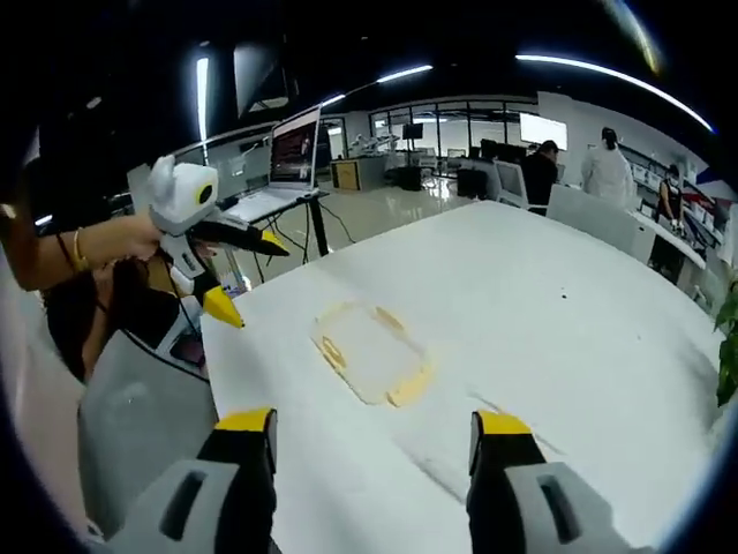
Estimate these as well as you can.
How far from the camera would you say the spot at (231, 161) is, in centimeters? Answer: I'd say 402.5 cm.
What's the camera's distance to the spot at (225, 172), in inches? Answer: Close to 160.0 in.
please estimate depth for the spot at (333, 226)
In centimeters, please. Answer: Depth: 274.8 cm.
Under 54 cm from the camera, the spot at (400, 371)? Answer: yes
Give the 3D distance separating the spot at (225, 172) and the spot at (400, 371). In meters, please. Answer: Just about 5.642 m.
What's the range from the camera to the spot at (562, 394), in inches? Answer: It's about 8.7 in away.
